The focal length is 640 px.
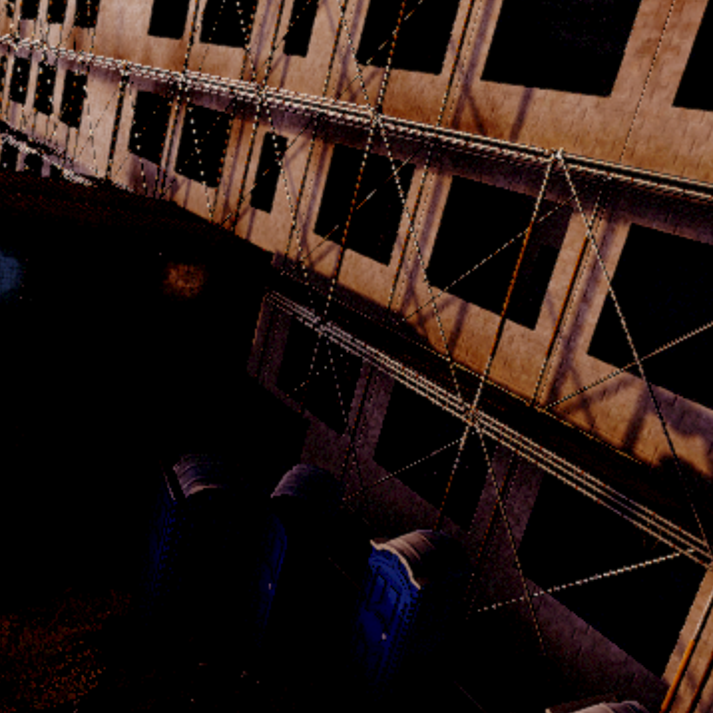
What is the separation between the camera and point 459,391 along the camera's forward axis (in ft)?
31.8

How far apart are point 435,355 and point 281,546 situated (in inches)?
186

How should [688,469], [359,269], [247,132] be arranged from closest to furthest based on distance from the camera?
[688,469]
[359,269]
[247,132]

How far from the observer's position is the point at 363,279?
46.6 feet

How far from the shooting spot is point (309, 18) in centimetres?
1818

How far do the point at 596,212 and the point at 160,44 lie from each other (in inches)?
721

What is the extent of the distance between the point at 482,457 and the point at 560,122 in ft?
34.3

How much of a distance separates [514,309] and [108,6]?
19.7 m

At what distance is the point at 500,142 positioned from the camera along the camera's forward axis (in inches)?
360

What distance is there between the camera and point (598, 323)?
979 centimetres

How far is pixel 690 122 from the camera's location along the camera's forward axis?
857 centimetres

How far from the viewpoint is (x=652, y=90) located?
355 inches

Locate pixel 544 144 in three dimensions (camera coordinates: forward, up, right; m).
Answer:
(10.55, 3.69, 3.31)

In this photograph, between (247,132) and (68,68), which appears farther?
(68,68)

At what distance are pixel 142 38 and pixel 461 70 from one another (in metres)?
15.8

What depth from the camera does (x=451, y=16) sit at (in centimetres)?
1605

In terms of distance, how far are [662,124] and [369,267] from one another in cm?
687

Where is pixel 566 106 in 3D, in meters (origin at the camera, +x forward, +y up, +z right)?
(10.21, 4.24, 3.60)

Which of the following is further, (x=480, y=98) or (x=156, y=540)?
(x=480, y=98)

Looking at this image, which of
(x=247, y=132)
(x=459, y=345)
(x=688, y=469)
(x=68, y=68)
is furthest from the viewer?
(x=68, y=68)

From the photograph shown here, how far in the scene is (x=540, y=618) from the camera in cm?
1057

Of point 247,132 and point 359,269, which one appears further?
point 247,132

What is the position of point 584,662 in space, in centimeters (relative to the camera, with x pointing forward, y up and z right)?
(992, -490, 371)
